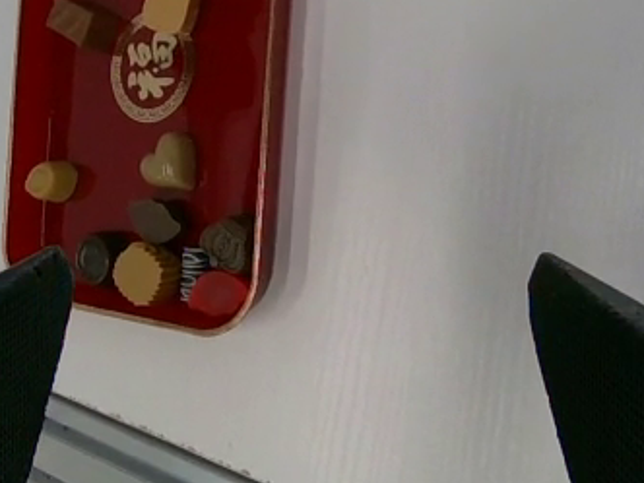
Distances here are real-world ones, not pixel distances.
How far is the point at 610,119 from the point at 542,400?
0.333 feet

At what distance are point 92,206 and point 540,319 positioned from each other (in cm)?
29.3

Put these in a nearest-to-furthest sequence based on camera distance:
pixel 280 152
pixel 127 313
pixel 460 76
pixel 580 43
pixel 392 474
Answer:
pixel 580 43 < pixel 460 76 < pixel 392 474 < pixel 280 152 < pixel 127 313

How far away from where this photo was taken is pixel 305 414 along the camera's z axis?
328mm

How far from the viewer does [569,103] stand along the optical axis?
26.5 cm

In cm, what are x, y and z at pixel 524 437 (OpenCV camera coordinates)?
(7.2, 7.0, 27.9)

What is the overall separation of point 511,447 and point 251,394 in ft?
0.384

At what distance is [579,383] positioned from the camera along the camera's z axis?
0.126 meters

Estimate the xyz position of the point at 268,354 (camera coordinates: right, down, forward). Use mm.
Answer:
(-23, 49, 337)

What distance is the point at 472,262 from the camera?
0.939 ft

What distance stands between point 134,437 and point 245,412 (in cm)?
7.2

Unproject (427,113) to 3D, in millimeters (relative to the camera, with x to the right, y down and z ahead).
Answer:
(41, -50, 293)

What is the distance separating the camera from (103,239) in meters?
0.367

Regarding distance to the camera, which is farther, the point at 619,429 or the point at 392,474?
the point at 392,474

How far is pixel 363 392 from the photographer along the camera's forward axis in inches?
12.31

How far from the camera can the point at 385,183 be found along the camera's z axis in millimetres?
304

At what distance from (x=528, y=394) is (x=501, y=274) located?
0.044 meters

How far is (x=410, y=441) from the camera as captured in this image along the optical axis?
11.91 inches

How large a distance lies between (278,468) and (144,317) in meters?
0.089

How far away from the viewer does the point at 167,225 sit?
0.345m

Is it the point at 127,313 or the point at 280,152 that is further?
the point at 127,313

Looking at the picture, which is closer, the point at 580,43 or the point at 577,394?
the point at 577,394

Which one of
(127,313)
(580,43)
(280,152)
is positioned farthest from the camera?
(127,313)
